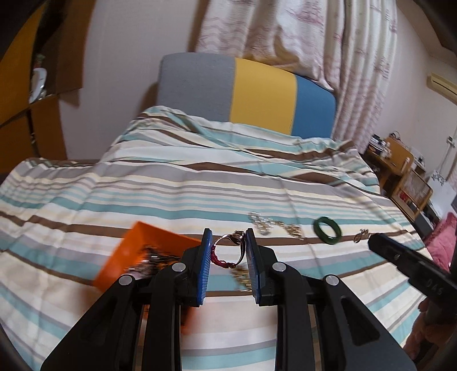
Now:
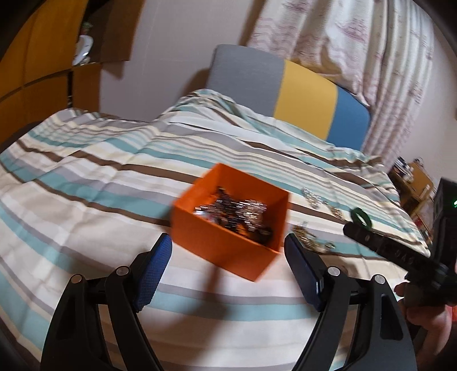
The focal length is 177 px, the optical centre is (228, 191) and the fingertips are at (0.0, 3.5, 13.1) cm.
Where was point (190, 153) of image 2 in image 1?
[125, 200]
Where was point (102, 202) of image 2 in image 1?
[57, 268]
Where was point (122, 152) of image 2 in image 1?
[67, 211]
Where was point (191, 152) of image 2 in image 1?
[126, 197]
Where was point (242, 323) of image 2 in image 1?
out of view
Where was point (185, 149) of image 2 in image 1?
[121, 195]
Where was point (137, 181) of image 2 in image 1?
[79, 243]
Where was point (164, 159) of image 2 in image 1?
[102, 212]
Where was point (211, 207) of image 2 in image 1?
[139, 266]
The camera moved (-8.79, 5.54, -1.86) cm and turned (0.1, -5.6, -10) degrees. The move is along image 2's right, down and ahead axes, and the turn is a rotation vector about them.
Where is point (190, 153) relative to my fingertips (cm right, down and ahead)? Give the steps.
Same point in image 1: (125, 200)
Lens distortion: too large to triangulate
Estimated depth ≈ 31.4 cm
Right of the camera ≈ -7.1 cm
Down from the camera ≈ -6.9 cm
Offset = (right, down, depth) - fingertips = (-7.1, -6.9, 31.4) - (0.0, 3.5, 13.1) = (-7.1, -10.4, 18.3) cm
Between the fingers? no
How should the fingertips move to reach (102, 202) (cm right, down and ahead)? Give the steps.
Same point in image 1: (57, 268)
Lens distortion: too large to triangulate
Estimated depth ≈ 18.6 cm
Right of the camera ≈ -16.3 cm
Down from the camera ≈ 1.4 cm
Offset = (right, down, depth) - fingertips = (-16.3, 1.4, 18.6) - (0.0, 3.5, 13.1) = (-16.3, -2.1, 5.5) cm
Between the fingers? no
